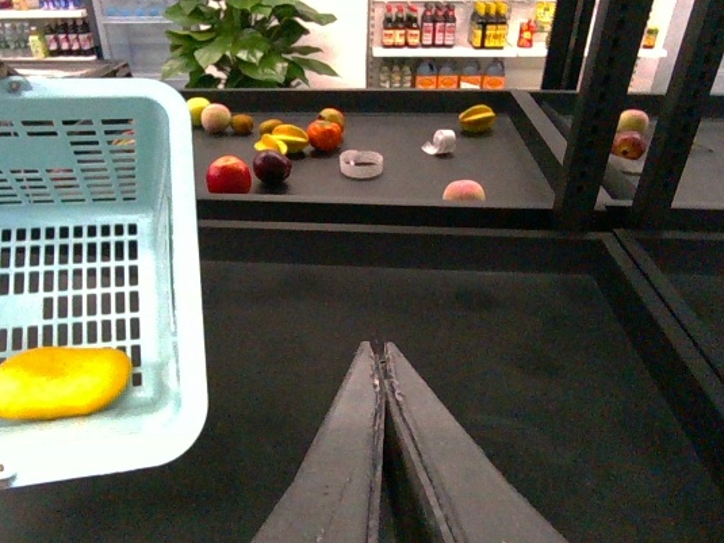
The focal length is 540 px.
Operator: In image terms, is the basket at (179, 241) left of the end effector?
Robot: yes
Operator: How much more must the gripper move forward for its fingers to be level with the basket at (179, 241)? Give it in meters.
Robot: 0.252
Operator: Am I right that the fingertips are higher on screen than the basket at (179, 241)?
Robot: no
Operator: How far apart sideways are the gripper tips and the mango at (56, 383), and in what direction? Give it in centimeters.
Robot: 23.1 to the left
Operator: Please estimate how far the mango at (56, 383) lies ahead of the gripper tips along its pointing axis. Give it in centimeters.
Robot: 25.0
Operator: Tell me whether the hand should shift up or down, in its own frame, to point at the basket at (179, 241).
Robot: down
